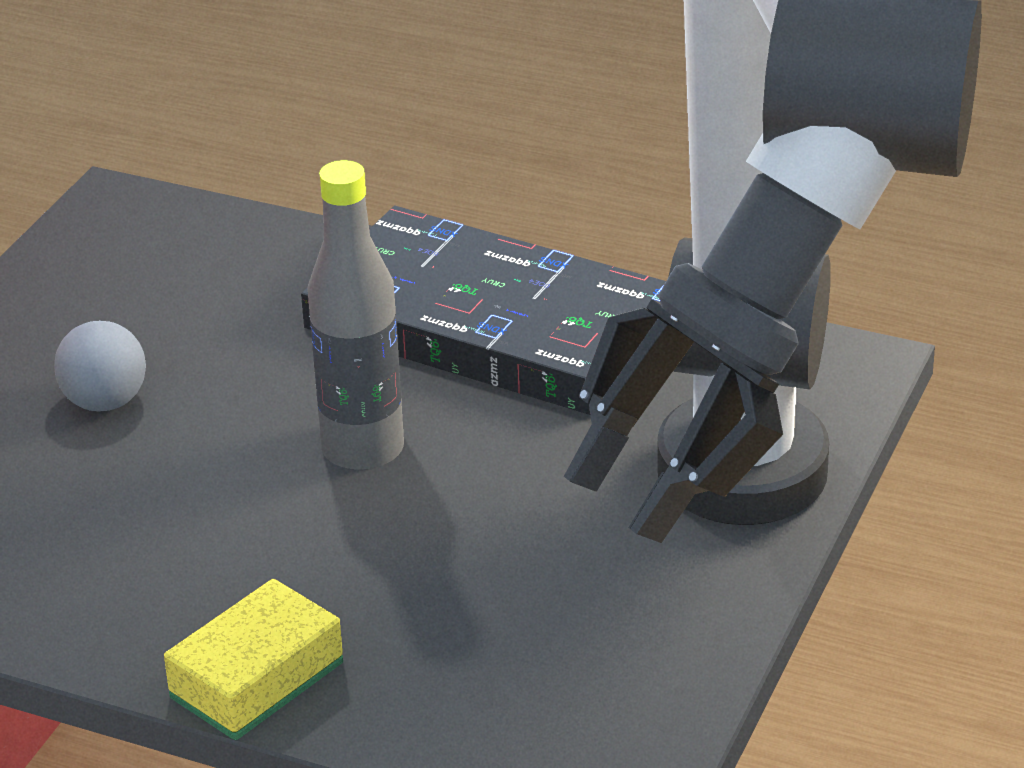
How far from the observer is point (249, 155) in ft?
11.81

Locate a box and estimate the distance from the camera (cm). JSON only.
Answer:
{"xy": [500, 305], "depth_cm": 203.3}

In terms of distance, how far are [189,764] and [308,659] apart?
0.98 m

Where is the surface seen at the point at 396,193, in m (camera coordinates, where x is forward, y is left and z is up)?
(3.513, 0.150, 0.248)

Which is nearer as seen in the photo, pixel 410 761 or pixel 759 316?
pixel 759 316

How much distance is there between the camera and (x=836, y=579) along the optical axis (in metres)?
2.87

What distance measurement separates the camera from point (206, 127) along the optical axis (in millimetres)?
3661

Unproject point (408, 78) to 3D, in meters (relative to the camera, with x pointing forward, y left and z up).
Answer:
(3.753, 0.144, 0.425)

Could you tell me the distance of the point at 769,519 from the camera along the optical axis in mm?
1862

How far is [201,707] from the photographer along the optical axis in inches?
67.64

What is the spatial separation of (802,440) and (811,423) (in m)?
0.02

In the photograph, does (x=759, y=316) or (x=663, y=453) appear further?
(x=663, y=453)

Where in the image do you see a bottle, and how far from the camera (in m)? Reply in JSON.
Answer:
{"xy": [354, 331], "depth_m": 1.859}

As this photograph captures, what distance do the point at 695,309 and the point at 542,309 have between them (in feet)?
2.06

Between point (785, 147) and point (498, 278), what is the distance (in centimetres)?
70.1

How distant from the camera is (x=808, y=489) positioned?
73.49 inches

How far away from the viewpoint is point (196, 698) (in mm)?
1717

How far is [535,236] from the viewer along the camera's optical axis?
3.42 metres

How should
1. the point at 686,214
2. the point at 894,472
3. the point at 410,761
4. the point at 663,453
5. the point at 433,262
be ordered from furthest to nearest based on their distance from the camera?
the point at 686,214
the point at 894,472
the point at 433,262
the point at 663,453
the point at 410,761
